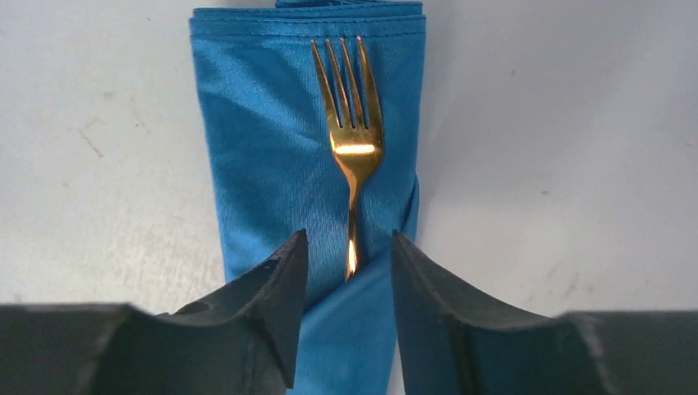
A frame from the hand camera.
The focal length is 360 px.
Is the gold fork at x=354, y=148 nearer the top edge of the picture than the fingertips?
Yes.
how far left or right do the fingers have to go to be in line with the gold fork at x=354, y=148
Right by 0.3 centimeters.
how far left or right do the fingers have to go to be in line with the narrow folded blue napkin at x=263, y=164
Left by 3.7 centimeters.
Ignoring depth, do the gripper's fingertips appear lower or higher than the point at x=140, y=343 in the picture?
Higher.
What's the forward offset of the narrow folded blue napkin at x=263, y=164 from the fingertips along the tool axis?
2.8 centimeters.
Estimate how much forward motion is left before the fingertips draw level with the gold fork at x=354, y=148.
2.9 centimeters.
